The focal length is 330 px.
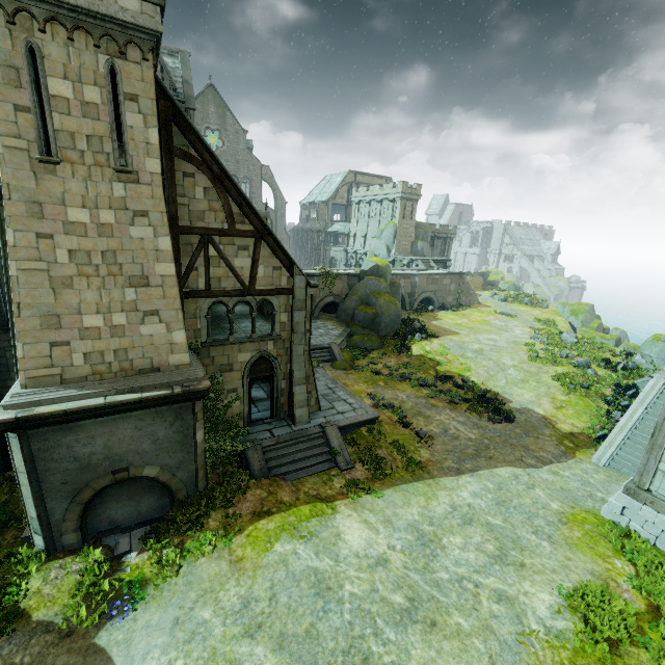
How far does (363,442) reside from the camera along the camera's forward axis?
16.8m

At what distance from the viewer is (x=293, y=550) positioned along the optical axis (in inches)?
424

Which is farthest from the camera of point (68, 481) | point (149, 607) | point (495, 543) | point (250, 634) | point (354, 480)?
point (354, 480)

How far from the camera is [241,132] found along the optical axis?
5750 centimetres

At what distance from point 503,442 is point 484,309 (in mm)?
32887

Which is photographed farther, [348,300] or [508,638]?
[348,300]

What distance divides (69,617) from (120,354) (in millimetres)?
6938

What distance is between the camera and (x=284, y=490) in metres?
13.3

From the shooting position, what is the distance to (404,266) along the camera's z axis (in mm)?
49906

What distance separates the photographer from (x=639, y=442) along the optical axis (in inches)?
656

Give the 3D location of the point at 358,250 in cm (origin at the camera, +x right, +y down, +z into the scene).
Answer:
(480, -1478, 6025)

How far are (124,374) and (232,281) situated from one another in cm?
534

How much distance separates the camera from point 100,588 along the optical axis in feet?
30.5

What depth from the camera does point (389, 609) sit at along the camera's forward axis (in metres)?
9.26

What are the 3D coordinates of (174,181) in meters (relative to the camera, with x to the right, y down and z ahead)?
(-5.50, -5.25, 11.54)

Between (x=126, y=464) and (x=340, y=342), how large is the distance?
20185 mm

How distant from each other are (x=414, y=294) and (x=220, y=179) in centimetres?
3333

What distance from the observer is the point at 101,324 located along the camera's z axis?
9703mm

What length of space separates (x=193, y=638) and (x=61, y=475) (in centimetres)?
587

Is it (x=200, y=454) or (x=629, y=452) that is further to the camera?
(x=629, y=452)

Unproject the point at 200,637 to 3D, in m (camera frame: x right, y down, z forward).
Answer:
(-3.34, 7.68, 8.38)

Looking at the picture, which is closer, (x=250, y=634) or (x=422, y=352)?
(x=250, y=634)

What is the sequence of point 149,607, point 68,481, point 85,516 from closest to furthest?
point 149,607
point 68,481
point 85,516
